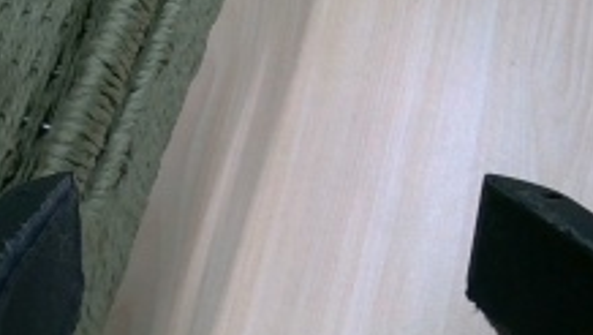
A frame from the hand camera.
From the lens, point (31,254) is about 3 in away.
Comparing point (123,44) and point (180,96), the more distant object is point (180,96).
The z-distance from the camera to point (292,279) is 10 in.
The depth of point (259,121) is 10 in.
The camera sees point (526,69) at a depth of 12 in.
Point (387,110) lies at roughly 11 in from the camera.
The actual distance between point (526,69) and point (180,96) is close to 7 in.
